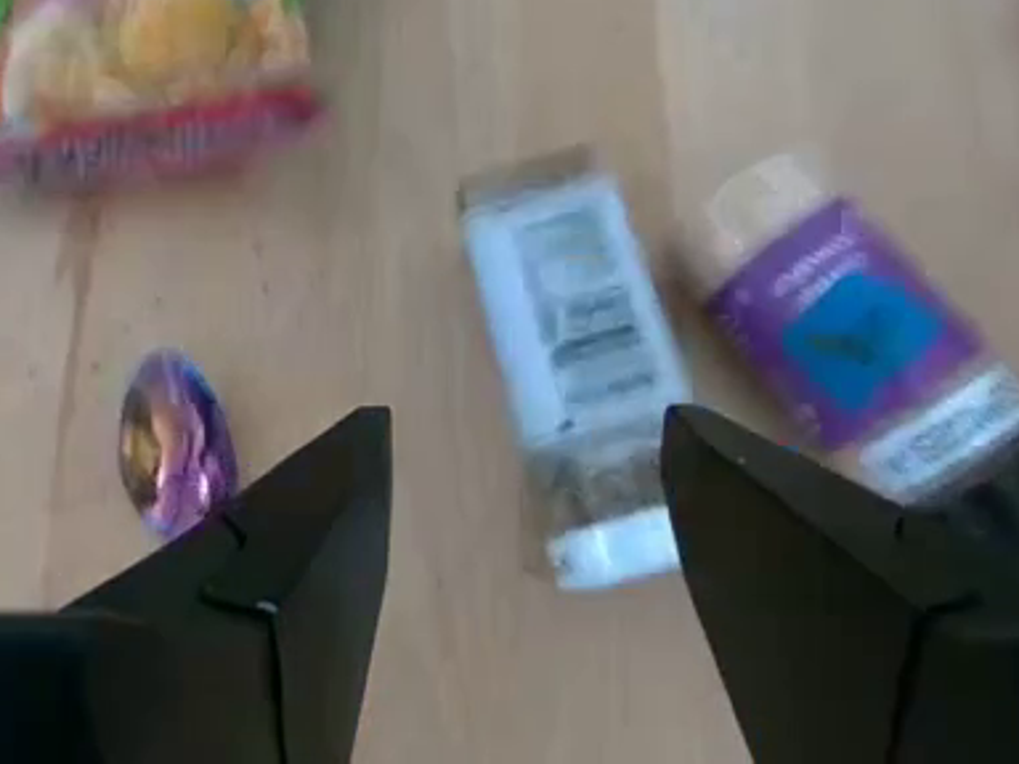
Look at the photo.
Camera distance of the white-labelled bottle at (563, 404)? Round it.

8 inches

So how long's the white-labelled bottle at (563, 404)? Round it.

4 inches

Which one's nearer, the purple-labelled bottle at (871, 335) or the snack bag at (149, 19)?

The purple-labelled bottle

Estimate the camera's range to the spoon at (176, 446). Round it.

9 inches

